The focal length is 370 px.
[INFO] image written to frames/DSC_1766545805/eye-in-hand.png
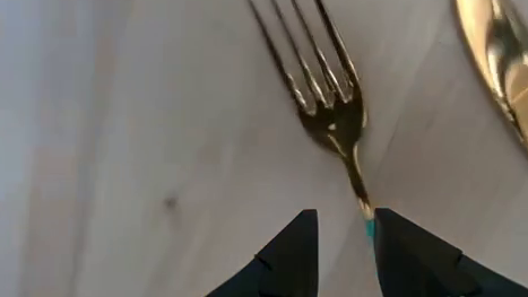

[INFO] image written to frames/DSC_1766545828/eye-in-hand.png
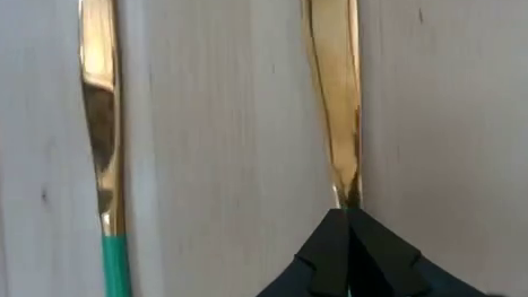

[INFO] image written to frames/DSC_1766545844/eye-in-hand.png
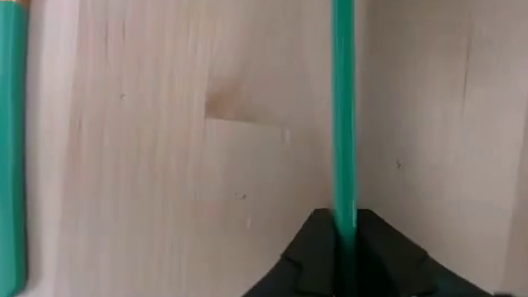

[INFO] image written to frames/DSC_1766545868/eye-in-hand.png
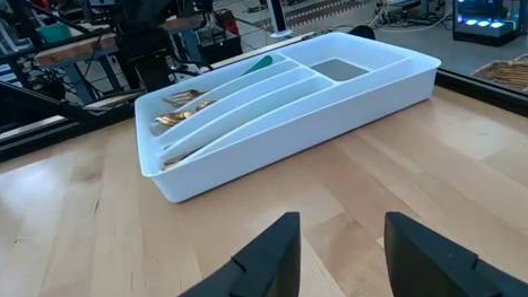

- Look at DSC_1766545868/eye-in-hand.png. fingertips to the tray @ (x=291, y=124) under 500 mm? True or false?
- True.
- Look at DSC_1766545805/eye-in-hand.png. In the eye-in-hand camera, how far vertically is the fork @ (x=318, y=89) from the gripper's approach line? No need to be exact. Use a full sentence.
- Relative to where the jaws point in the wrist view, the fork @ (x=318, y=89) is 37 mm up.
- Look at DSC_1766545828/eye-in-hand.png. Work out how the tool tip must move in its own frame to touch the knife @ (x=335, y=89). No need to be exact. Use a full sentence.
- The gripper-frame move from the fingertips to the knife @ (x=335, y=89) is 3 mm left, 37 mm up and 28 mm forward.
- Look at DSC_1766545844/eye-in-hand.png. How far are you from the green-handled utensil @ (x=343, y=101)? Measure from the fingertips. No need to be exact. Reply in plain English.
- Straight-line range from the fingertips to the green-handled utensil @ (x=343, y=101): 39 mm.
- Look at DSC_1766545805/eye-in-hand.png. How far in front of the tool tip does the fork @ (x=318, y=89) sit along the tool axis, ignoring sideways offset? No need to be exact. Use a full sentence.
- Only counting the approach direction, the fork @ (x=318, y=89) is forward of the fingertip plane by 23 mm.
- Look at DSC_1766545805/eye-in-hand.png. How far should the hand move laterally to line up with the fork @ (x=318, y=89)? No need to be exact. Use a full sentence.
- The side-to-side move that centers the gripper on the fork @ (x=318, y=89) is 8 mm left.
